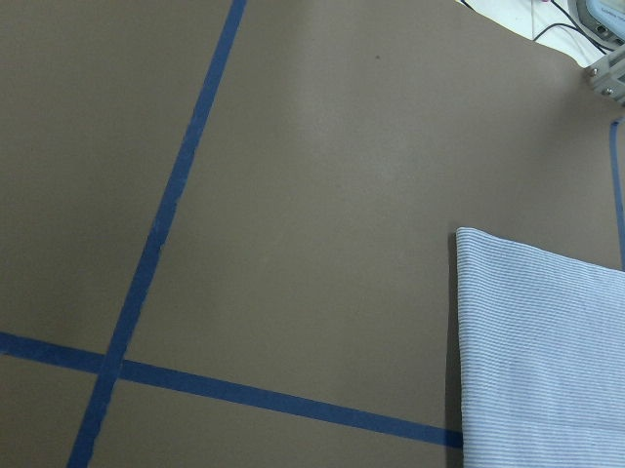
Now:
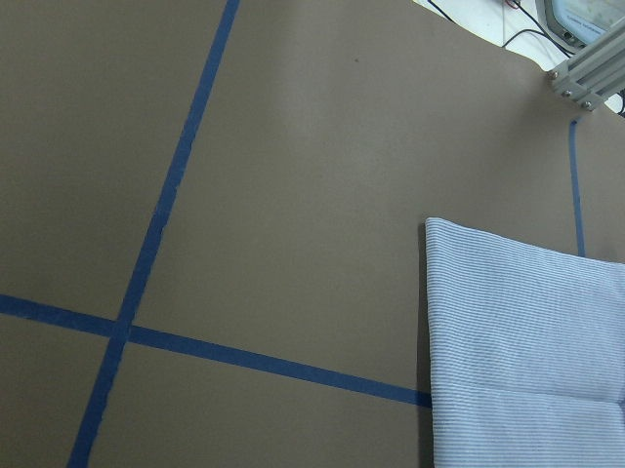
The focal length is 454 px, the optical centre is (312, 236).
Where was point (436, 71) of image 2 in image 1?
[464, 68]
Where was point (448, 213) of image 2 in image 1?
[480, 223]
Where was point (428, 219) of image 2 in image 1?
[459, 229]
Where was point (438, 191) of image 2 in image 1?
[468, 201]
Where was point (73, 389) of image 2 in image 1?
[55, 435]
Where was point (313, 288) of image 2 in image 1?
[330, 312]
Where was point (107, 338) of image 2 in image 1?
[95, 375]
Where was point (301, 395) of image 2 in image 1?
[315, 437]
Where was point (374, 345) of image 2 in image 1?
[398, 377]
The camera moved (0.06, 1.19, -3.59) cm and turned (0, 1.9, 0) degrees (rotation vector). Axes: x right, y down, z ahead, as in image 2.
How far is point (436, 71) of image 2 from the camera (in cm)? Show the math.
In image 1: (464, 68)
Lens distortion: small
Corrected for the turn = (464, 68) rotated by (0, -1.9, 0) degrees = (447, 70)
Parallax in x = 447 - 436 = 11 px
Pixels from centre = 447 - 312 = 135 px
Depth = (focal length × move right - pixels from centre × move ahead) / parallax = (454 × 0.06 - 135 × (-3.59)) / 11 = (27.24 - (-484.65)) / 11 = 511.89 / 11 = 46.5 cm
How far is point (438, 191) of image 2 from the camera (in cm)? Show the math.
In image 1: (468, 201)
Lens distortion: small
Corrected for the turn = (468, 201) rotated by (0, -1.9, 0) degrees = (451, 201)
Parallax in x = 451 - 438 = 13 px
Pixels from centre = 451 - 312 = 139 px
Depth = (focal length × move right - pixels from centre × move ahead) / parallax = (454 × 0.06 - 139 × (-3.59)) / 13 = (27.24 - (-499.01)) / 13 = 526.25 / 13 = 40.5 cm
